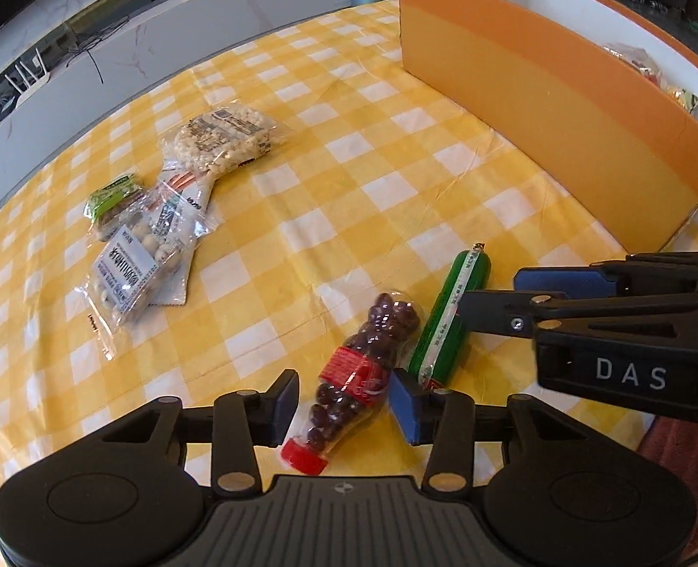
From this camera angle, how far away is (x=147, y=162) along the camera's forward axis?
0.960ft

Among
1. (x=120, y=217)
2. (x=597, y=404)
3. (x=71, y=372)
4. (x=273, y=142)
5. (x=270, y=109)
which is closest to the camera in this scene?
(x=597, y=404)

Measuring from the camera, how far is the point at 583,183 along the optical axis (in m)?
0.21

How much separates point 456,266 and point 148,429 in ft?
0.54

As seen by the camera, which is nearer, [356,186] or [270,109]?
[356,186]

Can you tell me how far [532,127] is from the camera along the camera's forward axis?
0.23 meters

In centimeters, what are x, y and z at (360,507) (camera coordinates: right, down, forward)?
(0.2, 3.8, 5.3)

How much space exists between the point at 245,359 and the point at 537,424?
157mm

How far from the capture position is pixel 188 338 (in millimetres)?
203

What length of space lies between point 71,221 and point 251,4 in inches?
56.64

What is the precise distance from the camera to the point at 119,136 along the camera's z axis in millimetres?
330

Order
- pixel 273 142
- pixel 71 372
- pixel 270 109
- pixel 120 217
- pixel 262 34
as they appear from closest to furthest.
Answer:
pixel 71 372
pixel 120 217
pixel 273 142
pixel 270 109
pixel 262 34

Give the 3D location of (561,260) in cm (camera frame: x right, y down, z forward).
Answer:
(13.7, -1.6, 20.3)

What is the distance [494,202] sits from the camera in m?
0.23

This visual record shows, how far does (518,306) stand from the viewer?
0.12 metres

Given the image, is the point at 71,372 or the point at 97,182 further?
the point at 97,182

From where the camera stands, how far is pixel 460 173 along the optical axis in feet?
0.80

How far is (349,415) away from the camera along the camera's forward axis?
0.501 feet

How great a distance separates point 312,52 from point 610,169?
0.34 metres

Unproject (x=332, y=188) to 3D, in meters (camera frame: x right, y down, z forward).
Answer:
(-0.012, -0.067, 0.247)

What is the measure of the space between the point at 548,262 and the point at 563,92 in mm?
115

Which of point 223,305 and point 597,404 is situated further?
point 223,305

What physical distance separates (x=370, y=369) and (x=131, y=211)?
0.21m
